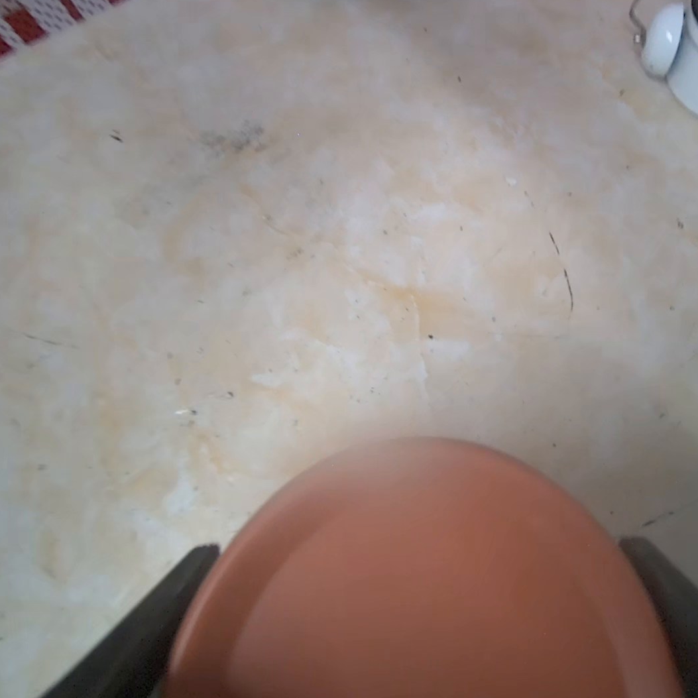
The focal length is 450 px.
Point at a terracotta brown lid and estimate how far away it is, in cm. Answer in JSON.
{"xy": [421, 600], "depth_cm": 7.6}
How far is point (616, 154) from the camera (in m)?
0.28
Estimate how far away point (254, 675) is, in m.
0.07
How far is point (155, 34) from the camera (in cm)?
34.7
